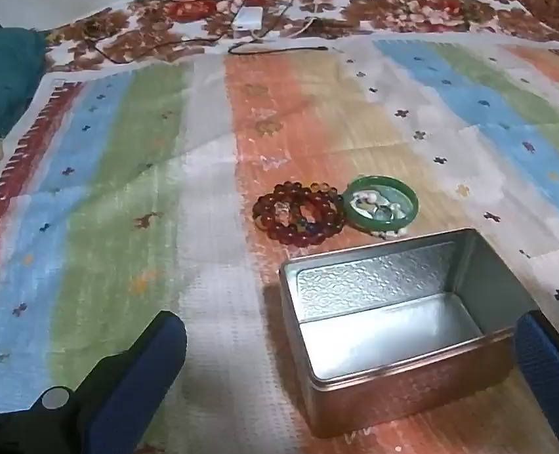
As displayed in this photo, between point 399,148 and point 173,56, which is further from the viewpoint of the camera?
point 173,56

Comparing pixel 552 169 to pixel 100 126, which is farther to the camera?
pixel 100 126

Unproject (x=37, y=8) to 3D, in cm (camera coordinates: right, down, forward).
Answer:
(-74.0, -60.4, 89.6)

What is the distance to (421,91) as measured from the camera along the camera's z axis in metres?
0.56

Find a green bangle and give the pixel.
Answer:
(384,200)

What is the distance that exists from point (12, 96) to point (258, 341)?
682 mm

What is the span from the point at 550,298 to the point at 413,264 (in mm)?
122

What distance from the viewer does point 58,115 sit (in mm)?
610

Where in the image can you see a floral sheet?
(409, 8)

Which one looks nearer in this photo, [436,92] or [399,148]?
[399,148]

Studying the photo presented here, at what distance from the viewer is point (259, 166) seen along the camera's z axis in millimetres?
450

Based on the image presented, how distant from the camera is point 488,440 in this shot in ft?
0.64

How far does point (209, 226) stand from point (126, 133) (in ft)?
0.83

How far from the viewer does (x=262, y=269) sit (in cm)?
33.3

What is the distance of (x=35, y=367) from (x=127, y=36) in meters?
0.82

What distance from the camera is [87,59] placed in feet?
2.55

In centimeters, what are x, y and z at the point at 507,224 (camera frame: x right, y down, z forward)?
(21.8, 0.0, 34.4)

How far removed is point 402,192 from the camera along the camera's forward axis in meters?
0.39

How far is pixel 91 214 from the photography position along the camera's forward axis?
15.68 inches
